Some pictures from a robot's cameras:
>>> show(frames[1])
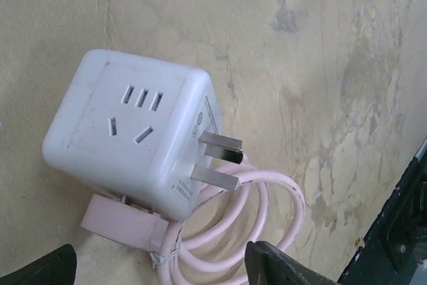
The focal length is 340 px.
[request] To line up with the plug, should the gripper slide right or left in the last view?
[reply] Left
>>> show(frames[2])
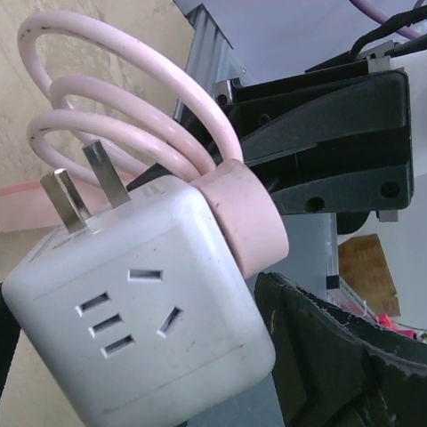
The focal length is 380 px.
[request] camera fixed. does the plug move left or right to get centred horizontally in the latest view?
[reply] Right
